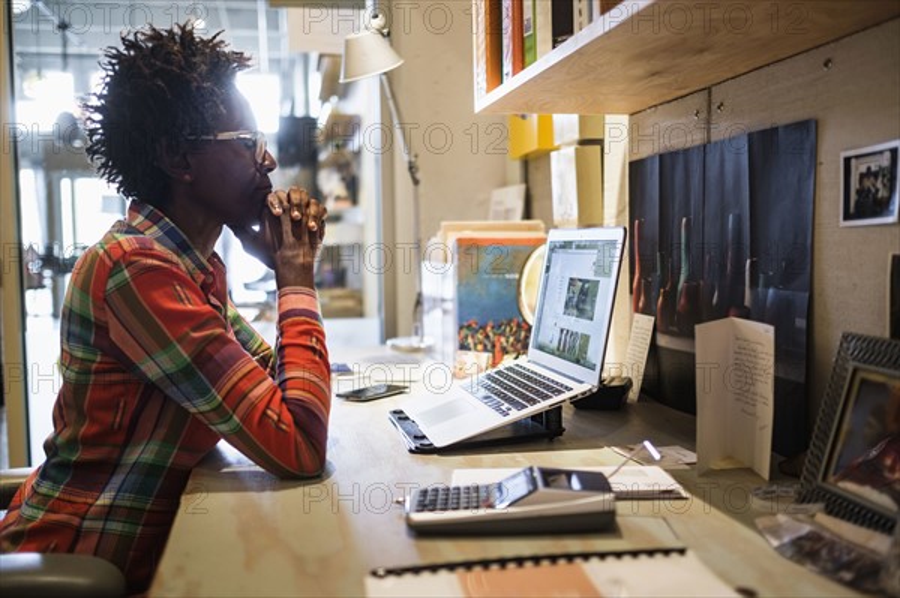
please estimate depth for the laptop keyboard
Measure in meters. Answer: ~1.59 m
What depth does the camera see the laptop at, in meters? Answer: ~1.67 m
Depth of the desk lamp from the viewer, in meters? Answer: ~2.18 m
